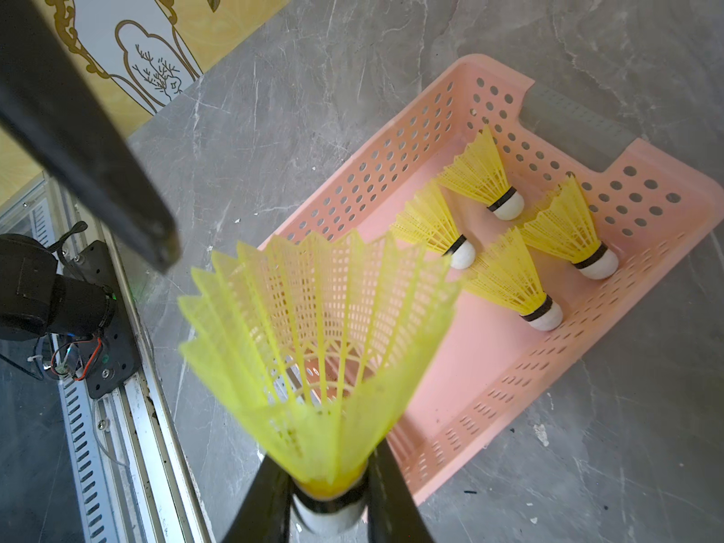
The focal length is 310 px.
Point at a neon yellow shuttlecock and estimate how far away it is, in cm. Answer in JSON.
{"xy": [474, 176], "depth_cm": 27.4}
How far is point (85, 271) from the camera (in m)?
0.417
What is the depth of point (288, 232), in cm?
27.5
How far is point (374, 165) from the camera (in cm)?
28.9
